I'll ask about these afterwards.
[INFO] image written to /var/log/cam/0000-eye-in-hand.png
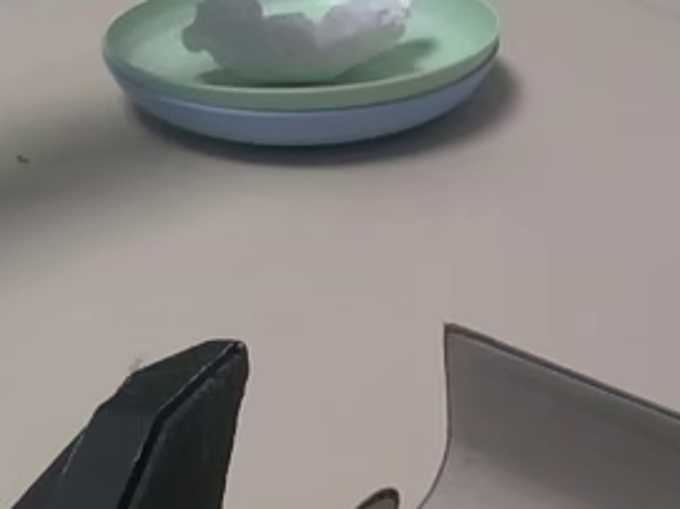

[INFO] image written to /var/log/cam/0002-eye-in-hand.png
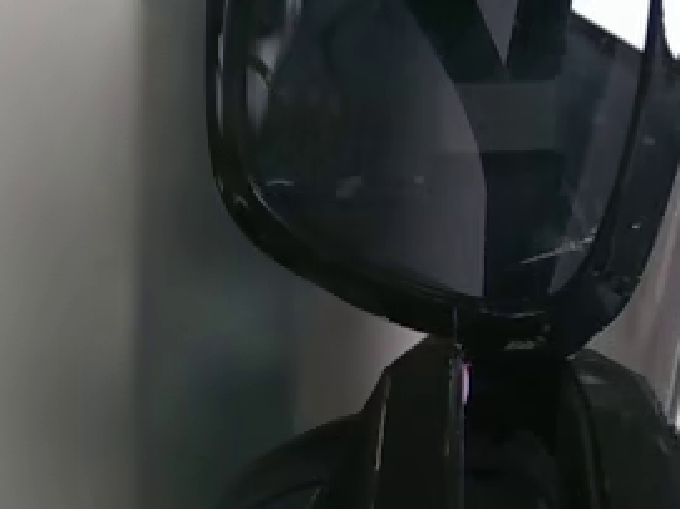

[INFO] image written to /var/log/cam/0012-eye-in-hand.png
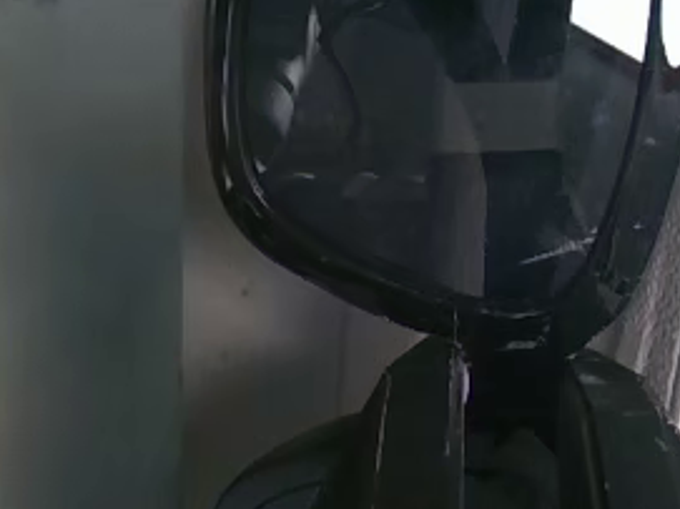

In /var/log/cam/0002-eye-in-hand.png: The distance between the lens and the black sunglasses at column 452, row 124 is 0.11 m.
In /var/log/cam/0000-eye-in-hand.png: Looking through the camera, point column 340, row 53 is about 0.46 m away.
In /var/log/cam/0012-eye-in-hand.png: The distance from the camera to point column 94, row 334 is 0.12 m.
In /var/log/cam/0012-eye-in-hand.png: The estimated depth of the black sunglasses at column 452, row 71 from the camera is 0.11 m.
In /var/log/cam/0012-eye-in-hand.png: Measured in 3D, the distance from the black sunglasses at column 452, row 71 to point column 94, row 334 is 0.05 m.
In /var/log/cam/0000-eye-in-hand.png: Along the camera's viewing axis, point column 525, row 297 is 0.34 m out.
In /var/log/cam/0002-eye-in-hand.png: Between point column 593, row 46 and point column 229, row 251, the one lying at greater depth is point column 229, row 251.
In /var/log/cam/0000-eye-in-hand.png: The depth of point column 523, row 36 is 0.56 m.
